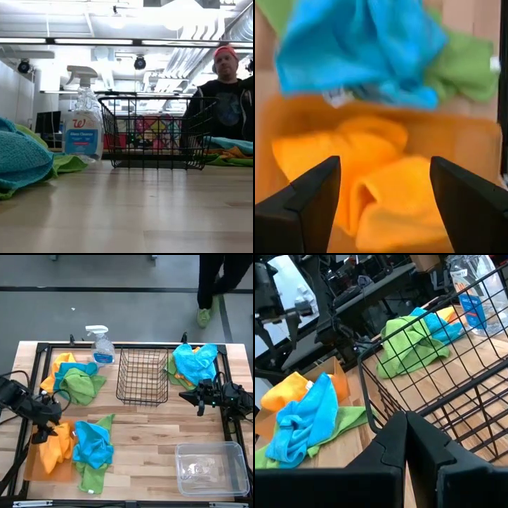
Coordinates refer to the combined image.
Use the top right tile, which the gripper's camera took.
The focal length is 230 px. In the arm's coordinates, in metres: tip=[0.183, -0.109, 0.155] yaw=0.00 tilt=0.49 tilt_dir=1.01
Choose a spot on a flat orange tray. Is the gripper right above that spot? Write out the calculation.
Flat orange tray: at (268, 141)
Where the gripper would land: (345, 155)
Offset right in the image ≈ -0.078 m
Offset up in the image ≈ 0.014 m
Image right, in the arm's axes = (cos(yaw), sin(yaw)) = (cos(0.00), sin(0.00)) = (1.000, 0.000)
Image up, in the arm's axes = (-sin(yaw), cos(yaw)) = (0.000, 1.000)
Move = offset right × image right + offset up × image up = -0.078 × (1.000, 0.000) + 0.014 × (0.000, 1.000) = (-0.078, 0.014) m
Goal = tip + move = (0.183, -0.109) + (-0.078, 0.014) = (0.105, -0.095) m
Length of the move = √((-0.078)² + 0.014²) = 0.079 m
Lined up (within 0.02 m)? 0.079 ≥ 0.02, so no
